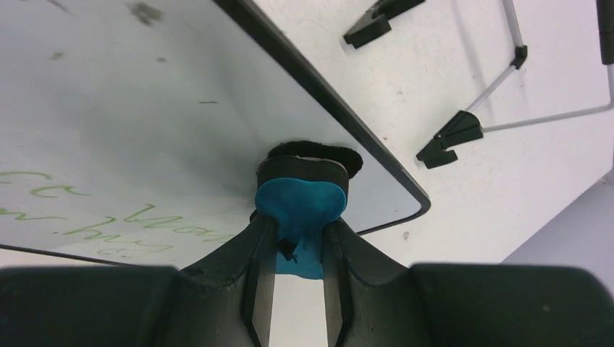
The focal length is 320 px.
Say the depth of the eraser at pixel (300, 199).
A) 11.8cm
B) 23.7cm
A)
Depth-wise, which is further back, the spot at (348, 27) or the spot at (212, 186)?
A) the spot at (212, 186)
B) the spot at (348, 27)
B)
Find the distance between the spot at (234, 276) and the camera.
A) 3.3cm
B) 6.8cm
B)
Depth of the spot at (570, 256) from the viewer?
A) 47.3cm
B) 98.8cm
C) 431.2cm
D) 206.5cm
A)
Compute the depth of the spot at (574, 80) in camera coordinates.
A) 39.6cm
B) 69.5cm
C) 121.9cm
A)
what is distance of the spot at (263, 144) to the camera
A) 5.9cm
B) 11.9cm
B)
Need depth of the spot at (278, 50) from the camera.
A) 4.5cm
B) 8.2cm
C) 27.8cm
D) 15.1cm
B)
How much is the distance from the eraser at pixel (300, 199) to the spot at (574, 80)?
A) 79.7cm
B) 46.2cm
B)
